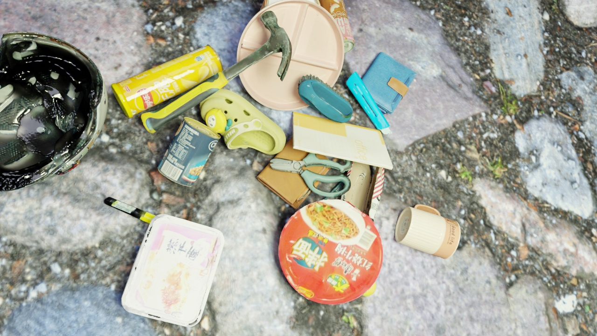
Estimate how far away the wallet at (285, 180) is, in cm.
88.6
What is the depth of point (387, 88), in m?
0.976
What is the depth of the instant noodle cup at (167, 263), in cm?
76.4
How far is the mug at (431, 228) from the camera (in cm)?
89.4
